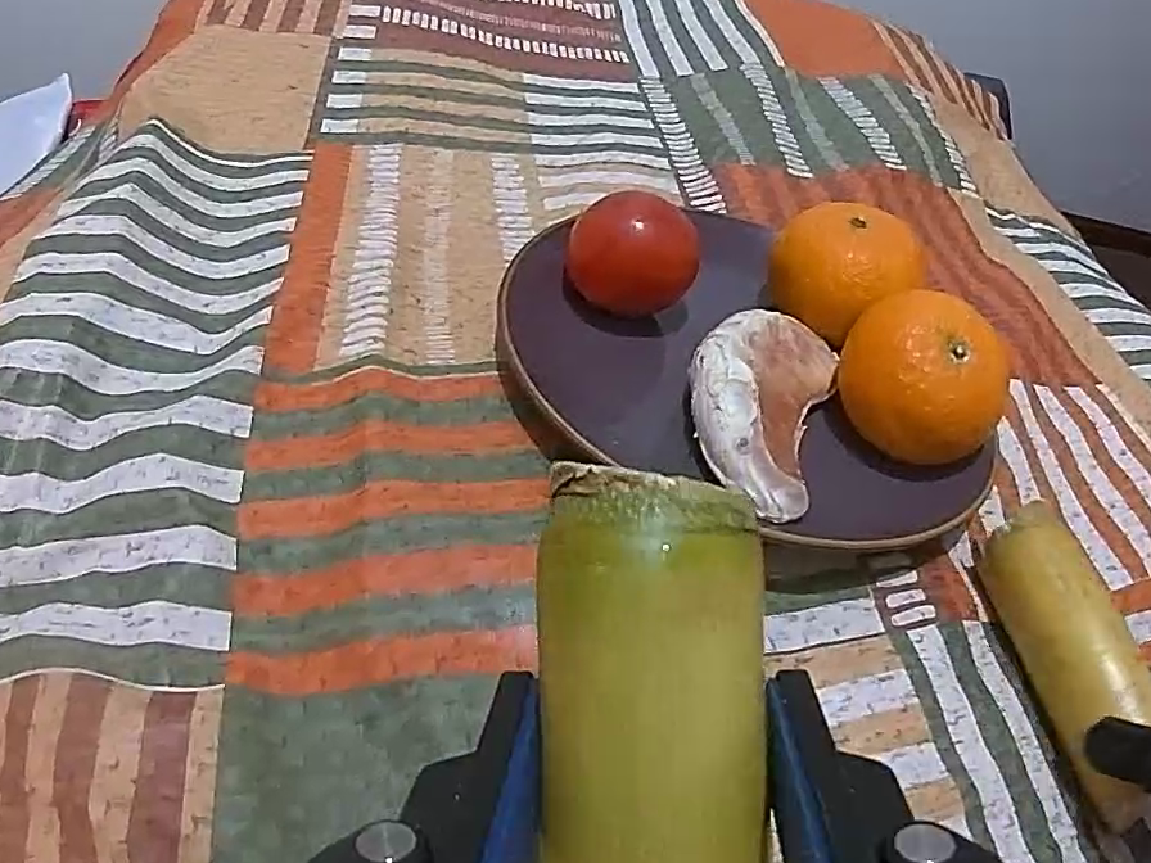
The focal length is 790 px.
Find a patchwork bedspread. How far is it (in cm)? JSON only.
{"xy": [132, 532], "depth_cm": 19.6}
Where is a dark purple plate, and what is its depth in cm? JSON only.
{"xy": [596, 375], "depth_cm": 26.8}
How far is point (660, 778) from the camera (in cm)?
9.5
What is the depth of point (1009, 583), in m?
0.24
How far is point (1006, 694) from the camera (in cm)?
23.0
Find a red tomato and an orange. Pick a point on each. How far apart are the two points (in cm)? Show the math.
Red tomato: pixel (632, 254), depth: about 27.3 cm
Orange: pixel (925, 370), depth: about 25.4 cm
Difference across the image: about 10.8 cm
Depth difference = 27.3 - 25.4 = 1.9 cm
Distance = sqrt(difference across the image^2 + depth difference^2) = sqrt(10.8^2 + 1.9^2) = 11.0 cm
